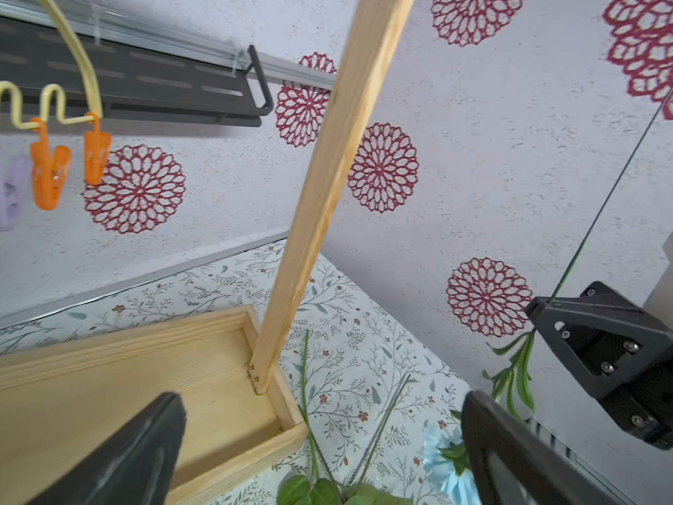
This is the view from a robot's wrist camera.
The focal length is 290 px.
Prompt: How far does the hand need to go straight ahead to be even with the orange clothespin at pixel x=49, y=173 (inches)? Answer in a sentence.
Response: Projected onto the approach axis, the distance from the fingertips to the orange clothespin at pixel x=49, y=173 comes to 7.8 inches.

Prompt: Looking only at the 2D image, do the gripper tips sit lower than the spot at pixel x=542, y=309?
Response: Yes.

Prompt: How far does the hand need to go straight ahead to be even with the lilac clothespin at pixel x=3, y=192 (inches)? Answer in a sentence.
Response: Projected onto the approach axis, the distance from the fingertips to the lilac clothespin at pixel x=3, y=192 comes to 6.1 inches.

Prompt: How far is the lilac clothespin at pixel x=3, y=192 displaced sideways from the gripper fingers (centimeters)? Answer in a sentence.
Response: The TCP must translate sideways to align with the lilac clothespin at pixel x=3, y=192, by 25.1 centimeters left.

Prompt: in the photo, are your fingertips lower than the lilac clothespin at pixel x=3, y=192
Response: Yes.

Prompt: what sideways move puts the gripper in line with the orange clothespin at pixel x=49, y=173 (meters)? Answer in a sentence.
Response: The side offset from the fingertips to the orange clothespin at pixel x=49, y=173 works out to 0.252 meters left.

